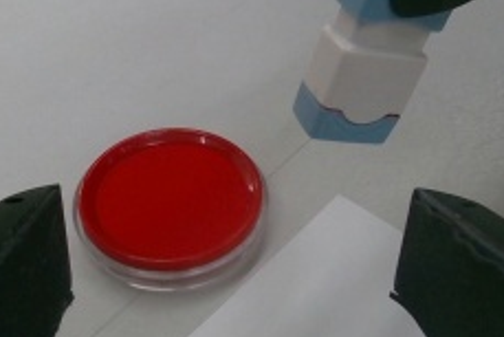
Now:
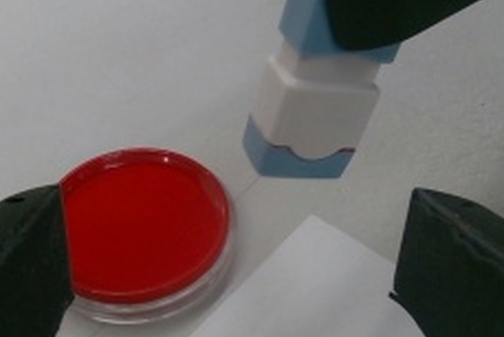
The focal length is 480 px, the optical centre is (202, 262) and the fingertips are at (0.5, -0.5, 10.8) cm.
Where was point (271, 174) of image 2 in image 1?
[321, 137]
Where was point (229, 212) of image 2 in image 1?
[262, 189]
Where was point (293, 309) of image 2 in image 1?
[322, 282]
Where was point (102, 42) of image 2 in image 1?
[134, 30]
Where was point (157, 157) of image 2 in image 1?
[191, 137]
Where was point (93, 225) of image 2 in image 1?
[131, 199]
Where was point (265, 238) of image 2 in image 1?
[295, 216]
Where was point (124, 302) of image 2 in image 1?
[162, 269]
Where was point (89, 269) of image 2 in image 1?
[128, 239]
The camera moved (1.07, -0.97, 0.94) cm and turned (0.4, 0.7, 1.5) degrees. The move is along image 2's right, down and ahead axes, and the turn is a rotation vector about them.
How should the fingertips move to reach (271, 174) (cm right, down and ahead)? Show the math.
Match in image 1: (321, 137)
Lens distortion: small
With the camera's turn undone = (321, 137) rotated by (-0.4, -0.7, -1.5) degrees = (311, 138)
Disparity in x = 311 − 271 = 40 px
Pixels from centre = 311 − 202 = 109 px
Depth = (focal length × move right − pixels from centre × move ahead) / disparity = (480 × 1.07 − 109 × 0.94) / 40 = (513.6 − 102.46) / 40 = 411.14 / 40 = 10.3 cm
Right of the camera = (x − centre x) × depth / focal length = (271 − 202) × 10.3 / 480 = 1.5 cm
Down from the camera = (y − centre y) × depth / focal length = (174 − 262) × 10.3 / 480 = -1.9 cm
Offset = (right, down, depth) − fingertips = (1.5, -1.9, 10.3) − (0.5, -0.5, 10.8) = (1.0, -1.4, -0.5) cm
Would the fingertips close on that exact spot? maybe
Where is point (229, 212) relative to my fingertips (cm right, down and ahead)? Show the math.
Match in image 1: (262, 189)
Lens distortion: small
With the camera's turn undone = (262, 189) rotated by (-0.4, -0.7, -1.5) degrees = (254, 191)
Disparity in x = 254 − 229 = 25 px
Pixels from centre = 254 − 202 = 52 px
Depth = (focal length × move right − pixels from centre × move ahead) / disparity = (480 × 1.07 − 52 × 0.94) / 25 = (513.6 − 48.88) / 25 = 464.72 / 25 = 18.6 cm
Right of the camera = (x − centre x) × depth / focal length = (229 − 202) × 18.6 / 480 = 1.0 cm
Down from the camera = (y − centre y) × depth / focal length = (212 − 262) × 18.6 / 480 = -1.9 cm
Offset = (right, down, depth) − fingertips = (1.0, -1.9, 18.6) − (0.5, -0.5, 10.8) = (0.5, -1.4, 7.8) cm
Would the fingertips close on that exact spot? no
